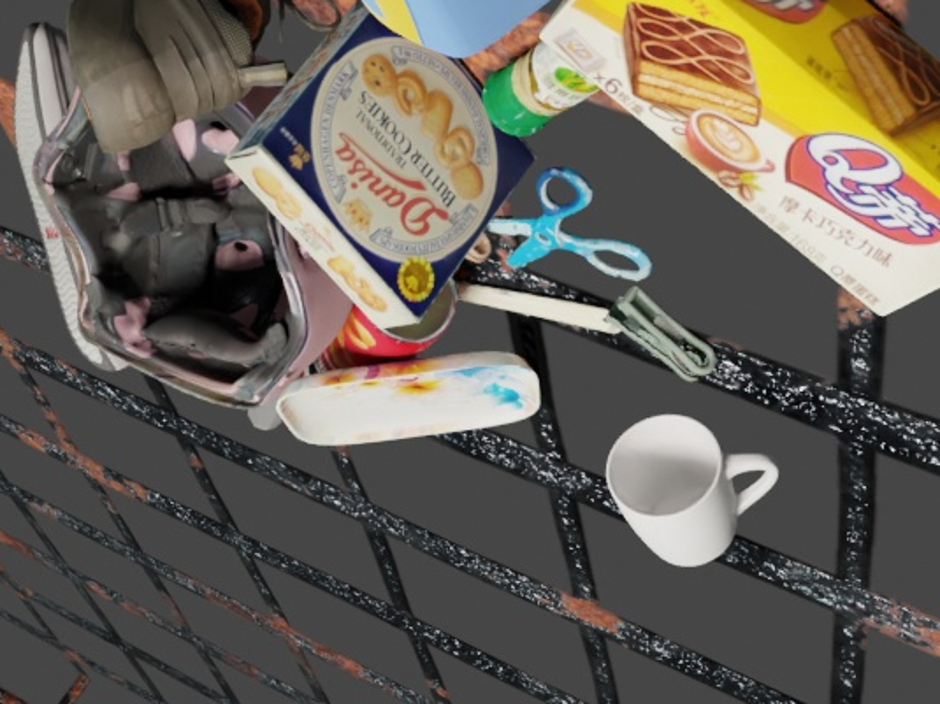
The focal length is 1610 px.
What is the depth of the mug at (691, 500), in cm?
113.0
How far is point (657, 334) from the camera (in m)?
1.026
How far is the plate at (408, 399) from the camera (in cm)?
118.1
